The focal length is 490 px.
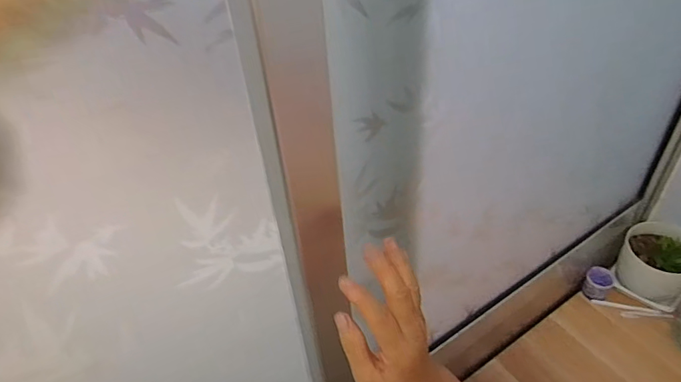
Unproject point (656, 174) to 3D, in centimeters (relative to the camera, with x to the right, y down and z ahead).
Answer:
(60.4, -3.2, 89.7)

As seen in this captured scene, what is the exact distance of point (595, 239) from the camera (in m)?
0.970

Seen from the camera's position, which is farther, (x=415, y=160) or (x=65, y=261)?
(x=415, y=160)

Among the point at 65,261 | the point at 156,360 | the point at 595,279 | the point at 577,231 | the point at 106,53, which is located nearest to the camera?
the point at 106,53

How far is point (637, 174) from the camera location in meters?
0.913

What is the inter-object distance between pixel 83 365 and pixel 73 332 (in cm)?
3.9

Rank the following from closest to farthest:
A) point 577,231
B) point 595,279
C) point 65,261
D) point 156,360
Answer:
point 65,261 → point 156,360 → point 577,231 → point 595,279

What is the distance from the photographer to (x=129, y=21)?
295mm

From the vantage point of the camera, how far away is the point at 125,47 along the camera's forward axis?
0.301 meters

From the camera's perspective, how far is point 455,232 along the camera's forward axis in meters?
0.567

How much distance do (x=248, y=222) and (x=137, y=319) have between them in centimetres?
11.9

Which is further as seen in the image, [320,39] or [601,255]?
[601,255]

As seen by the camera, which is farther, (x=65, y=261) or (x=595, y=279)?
(x=595, y=279)

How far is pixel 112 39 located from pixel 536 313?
0.866 meters

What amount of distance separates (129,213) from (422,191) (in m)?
0.267

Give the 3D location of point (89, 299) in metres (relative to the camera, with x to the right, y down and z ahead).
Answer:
(-0.185, 0.081, 0.376)

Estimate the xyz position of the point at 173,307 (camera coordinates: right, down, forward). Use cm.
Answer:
(-14.1, 10.0, 42.7)

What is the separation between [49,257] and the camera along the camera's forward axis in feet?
1.123

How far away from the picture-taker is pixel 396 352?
1.303 ft

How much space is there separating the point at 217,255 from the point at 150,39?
0.189 meters

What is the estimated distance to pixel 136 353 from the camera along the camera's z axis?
0.426 metres

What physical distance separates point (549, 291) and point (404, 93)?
2.286ft

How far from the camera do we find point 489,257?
0.657 metres
